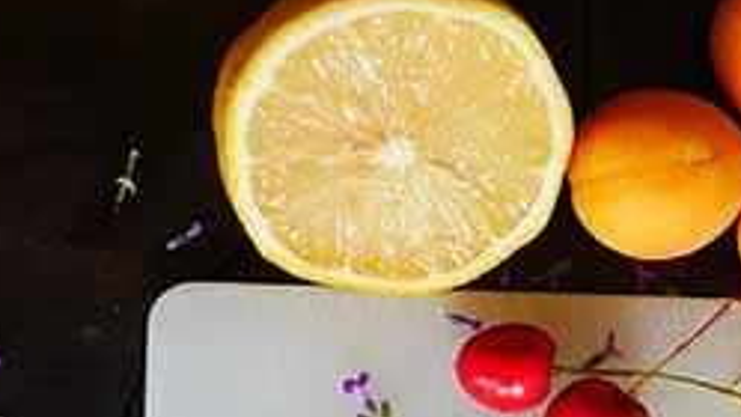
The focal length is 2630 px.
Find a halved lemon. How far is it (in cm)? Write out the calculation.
Pixel: (391, 129)
Opposite edges: (212, 117), (569, 144)
Size in the image = √((569 − 212)² + (144 − 117)²) = 358 px
Actual size ≈ 6.8 cm
Depth = focal length × actual size / size in the image = 2630 × 6.8 / 358 = 50.0 cm
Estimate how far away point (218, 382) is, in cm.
53.8
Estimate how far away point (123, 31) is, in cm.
54.6
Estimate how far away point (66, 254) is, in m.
0.55
